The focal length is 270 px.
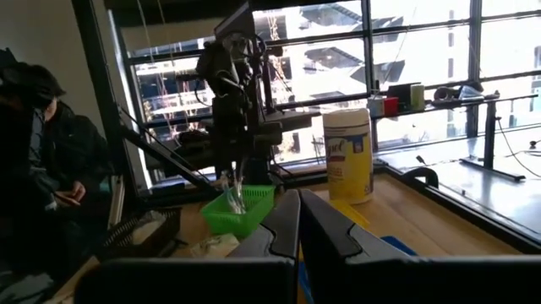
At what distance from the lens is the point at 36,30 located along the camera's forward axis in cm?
257.1

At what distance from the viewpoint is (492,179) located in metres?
2.584

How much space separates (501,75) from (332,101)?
226.7cm

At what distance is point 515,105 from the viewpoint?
3445mm

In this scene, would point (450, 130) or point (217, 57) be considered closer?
point (217, 57)

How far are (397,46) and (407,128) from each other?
3.506 feet

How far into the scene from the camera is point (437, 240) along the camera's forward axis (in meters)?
0.448

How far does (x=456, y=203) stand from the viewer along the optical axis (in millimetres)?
533

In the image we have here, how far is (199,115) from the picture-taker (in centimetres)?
337.7

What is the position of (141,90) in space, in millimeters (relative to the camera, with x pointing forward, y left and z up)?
(3287, 1619, 747)

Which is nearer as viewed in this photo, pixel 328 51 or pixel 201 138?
pixel 201 138

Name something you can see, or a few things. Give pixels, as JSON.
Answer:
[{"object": "long thin clear packet", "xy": [235, 198]}]

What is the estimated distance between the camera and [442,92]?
2546 millimetres

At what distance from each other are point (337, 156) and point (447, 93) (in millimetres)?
2483

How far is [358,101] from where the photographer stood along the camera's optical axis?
3618 mm

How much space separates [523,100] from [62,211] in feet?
15.282

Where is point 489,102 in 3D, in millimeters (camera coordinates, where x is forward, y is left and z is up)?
(2369, -1863, 438)

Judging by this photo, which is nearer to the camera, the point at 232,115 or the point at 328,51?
the point at 232,115
